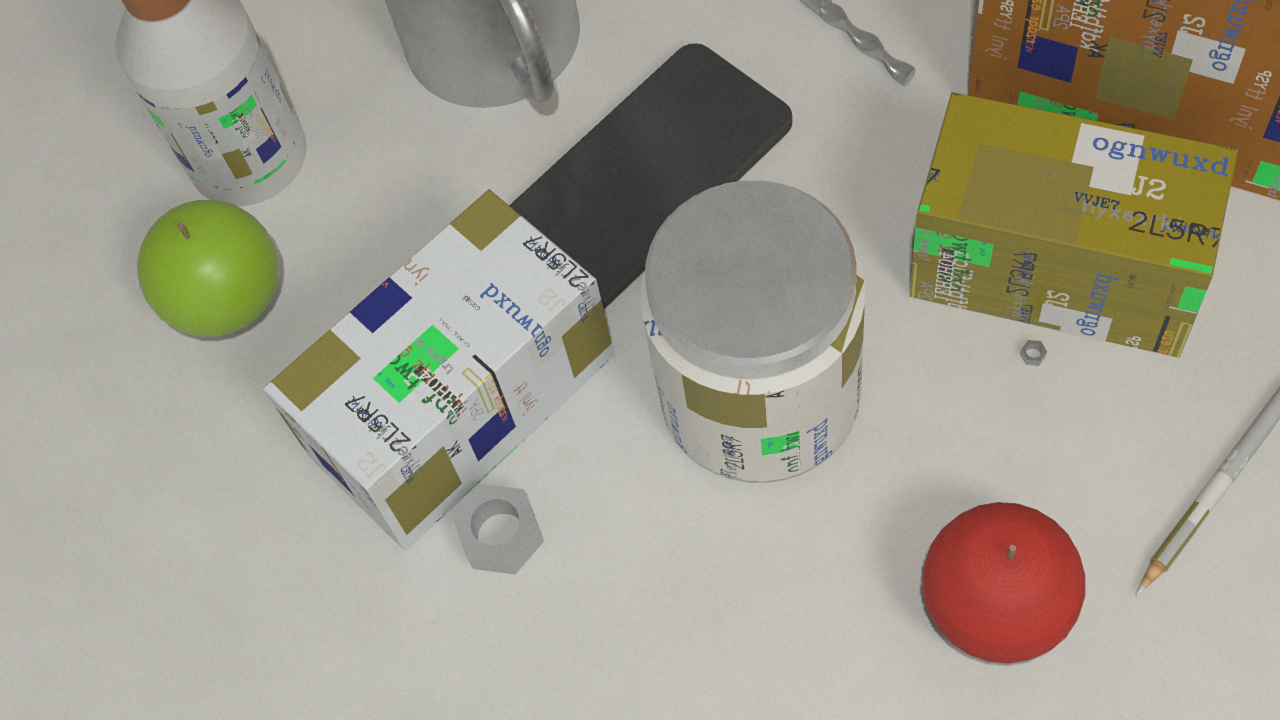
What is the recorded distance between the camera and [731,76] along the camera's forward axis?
0.823m

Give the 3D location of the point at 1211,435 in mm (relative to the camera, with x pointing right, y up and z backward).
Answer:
(239, -32, -730)

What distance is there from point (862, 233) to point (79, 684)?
391 millimetres

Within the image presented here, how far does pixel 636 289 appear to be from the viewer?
0.787 m

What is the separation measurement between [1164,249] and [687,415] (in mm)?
199

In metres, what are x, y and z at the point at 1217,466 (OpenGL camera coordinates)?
(0.240, -0.044, -0.723)

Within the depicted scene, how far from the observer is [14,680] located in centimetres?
73.3

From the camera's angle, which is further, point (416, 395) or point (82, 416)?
point (82, 416)

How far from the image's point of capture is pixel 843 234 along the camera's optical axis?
2.166ft

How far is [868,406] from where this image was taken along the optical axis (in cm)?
75.0

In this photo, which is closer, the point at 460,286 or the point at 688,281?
the point at 688,281

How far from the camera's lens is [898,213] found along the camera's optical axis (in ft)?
2.596

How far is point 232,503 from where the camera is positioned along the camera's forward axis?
75.9cm

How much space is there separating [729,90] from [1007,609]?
293 millimetres

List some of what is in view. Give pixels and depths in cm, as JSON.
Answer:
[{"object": "box", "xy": [445, 367], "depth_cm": 69.8}, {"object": "nut", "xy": [491, 506], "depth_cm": 73.6}]

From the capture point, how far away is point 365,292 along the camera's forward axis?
0.800 meters

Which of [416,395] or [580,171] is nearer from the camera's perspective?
[416,395]

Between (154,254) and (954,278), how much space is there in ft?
1.134
